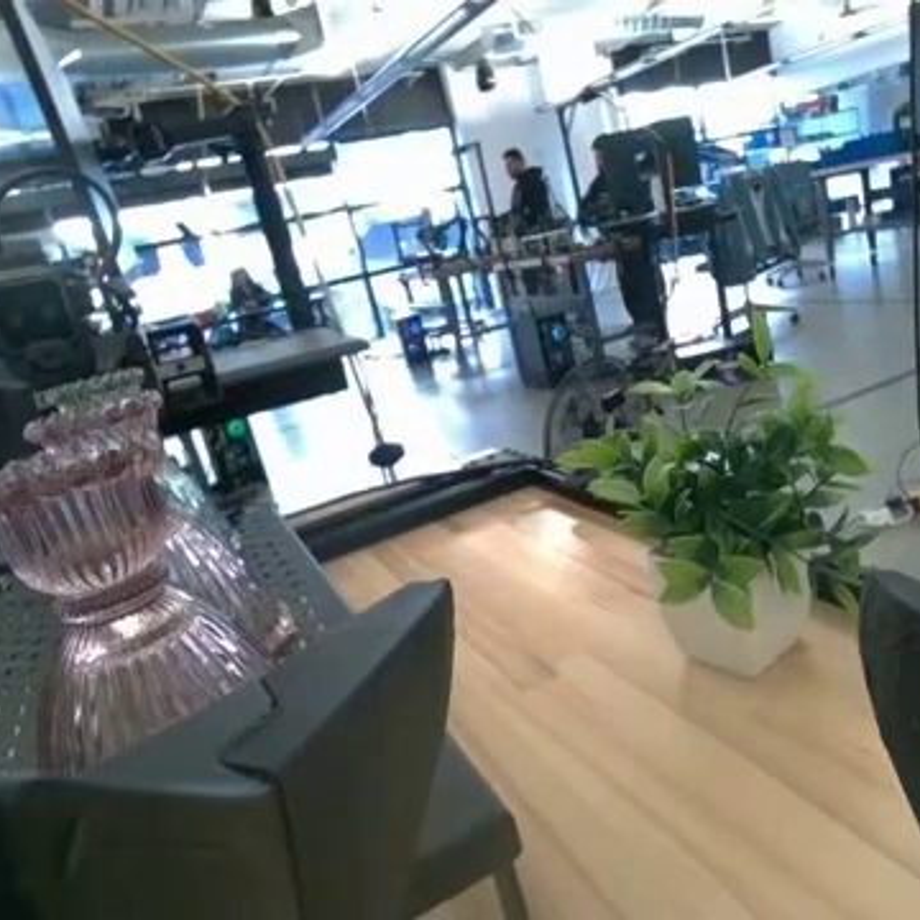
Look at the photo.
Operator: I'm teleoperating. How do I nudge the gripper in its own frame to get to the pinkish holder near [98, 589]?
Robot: left by 0.114 m; down by 0.030 m; forward by 0.060 m
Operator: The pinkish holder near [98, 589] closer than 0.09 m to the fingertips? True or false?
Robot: false
